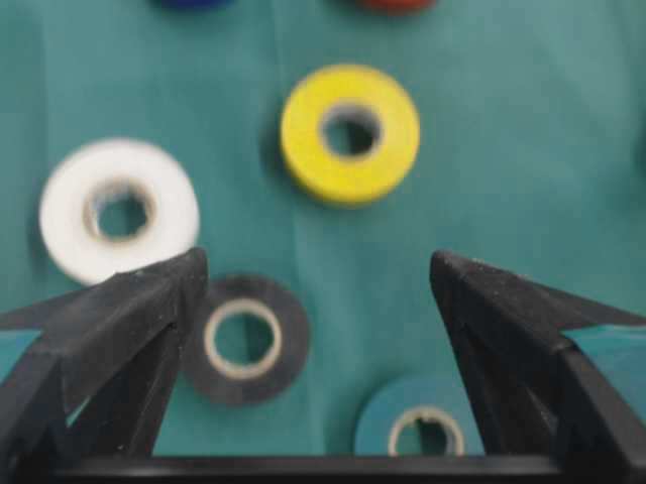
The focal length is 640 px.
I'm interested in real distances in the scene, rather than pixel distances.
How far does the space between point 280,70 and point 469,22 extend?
11.9cm

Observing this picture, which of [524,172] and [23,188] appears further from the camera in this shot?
[524,172]

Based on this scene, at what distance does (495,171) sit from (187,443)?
0.728 feet

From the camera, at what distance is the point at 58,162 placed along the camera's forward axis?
343 millimetres

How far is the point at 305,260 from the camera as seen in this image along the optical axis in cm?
34.4

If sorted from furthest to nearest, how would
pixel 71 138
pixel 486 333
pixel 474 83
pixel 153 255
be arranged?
pixel 474 83 > pixel 71 138 > pixel 153 255 > pixel 486 333

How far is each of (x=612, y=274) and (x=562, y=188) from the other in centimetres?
5.6

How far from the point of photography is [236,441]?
1.059 feet

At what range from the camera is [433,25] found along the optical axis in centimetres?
38.2

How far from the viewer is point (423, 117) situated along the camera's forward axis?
368mm

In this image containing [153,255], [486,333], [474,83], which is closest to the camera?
[486,333]

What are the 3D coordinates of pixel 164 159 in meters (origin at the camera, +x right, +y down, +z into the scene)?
(-0.076, -0.039, 0.329)

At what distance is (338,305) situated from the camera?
1.118ft

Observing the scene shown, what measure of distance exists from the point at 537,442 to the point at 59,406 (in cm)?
8.7

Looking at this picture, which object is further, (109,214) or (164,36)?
(164,36)

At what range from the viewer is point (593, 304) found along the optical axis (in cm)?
11.6

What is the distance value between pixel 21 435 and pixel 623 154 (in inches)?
14.61

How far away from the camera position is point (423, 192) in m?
0.358

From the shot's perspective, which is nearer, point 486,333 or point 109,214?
point 486,333

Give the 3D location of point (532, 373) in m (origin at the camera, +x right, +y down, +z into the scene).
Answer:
(0.036, 0.023, 0.106)

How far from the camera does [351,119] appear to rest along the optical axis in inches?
14.20

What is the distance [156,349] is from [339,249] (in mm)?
215

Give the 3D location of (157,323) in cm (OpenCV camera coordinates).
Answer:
(-3.1, 1.7, 12.7)
